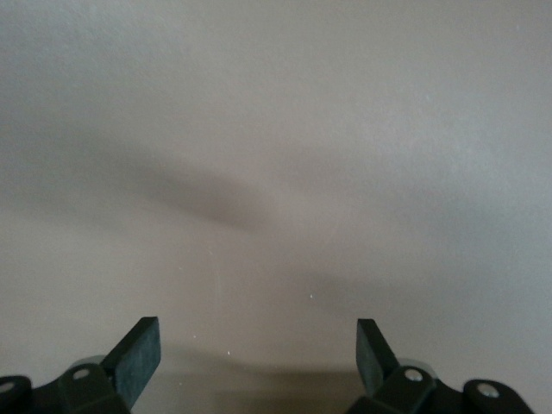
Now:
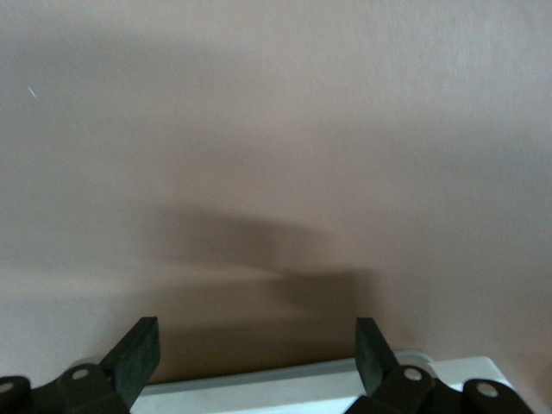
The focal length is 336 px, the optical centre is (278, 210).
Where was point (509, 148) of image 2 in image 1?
hidden
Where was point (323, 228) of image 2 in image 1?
out of view
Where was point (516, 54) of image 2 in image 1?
[475, 360]
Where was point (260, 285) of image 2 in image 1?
out of view
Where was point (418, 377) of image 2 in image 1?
on the gripper
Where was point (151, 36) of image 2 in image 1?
[302, 338]
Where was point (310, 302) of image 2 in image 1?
out of view
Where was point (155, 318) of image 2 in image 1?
on the gripper
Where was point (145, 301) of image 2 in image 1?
out of view
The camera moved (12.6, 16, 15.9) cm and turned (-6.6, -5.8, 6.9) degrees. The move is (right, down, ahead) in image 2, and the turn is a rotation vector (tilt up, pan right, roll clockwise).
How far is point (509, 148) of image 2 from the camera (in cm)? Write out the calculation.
Match in image 1: hidden, so can't triangulate
Depth by eye ≈ 18.0 cm
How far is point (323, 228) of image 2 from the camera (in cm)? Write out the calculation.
Match in image 1: out of view, so can't triangulate
Depth by eye ≈ 20.1 cm
